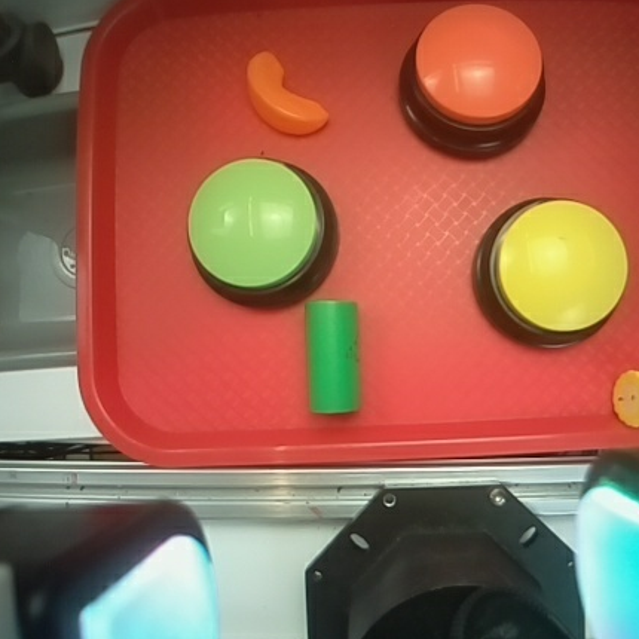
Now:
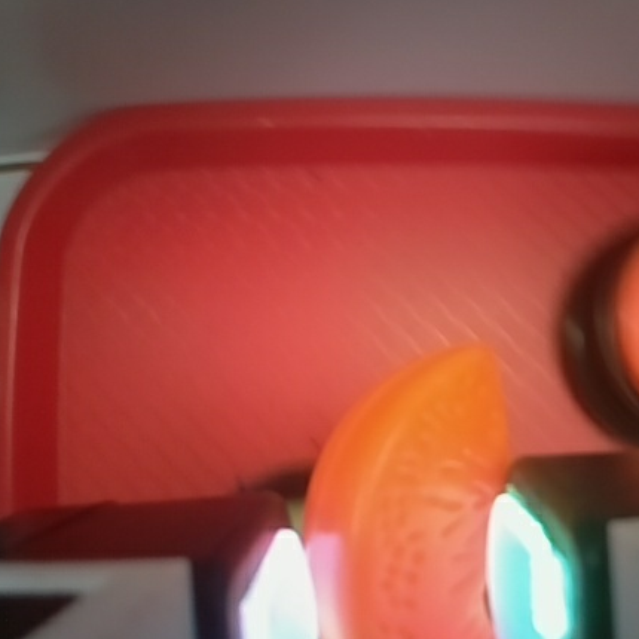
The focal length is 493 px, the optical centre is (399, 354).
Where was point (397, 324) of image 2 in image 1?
[306, 90]
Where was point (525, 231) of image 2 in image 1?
[379, 37]
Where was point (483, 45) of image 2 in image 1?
out of view
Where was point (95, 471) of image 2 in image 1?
[140, 177]
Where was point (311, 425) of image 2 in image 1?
[259, 146]
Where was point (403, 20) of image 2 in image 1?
out of view
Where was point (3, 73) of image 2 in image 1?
out of view
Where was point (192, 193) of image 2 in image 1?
[191, 29]
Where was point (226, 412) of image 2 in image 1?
[212, 141]
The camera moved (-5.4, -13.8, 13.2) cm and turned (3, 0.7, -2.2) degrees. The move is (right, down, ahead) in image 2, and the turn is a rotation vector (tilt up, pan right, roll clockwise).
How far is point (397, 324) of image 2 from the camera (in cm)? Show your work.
Same point in image 1: (306, 90)
Lens distortion: too large to triangulate
Depth by eye: about 17.0 cm
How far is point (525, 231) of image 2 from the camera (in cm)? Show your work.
Same point in image 1: (379, 37)
Lens distortion: too large to triangulate
Depth by eye: about 17.5 cm
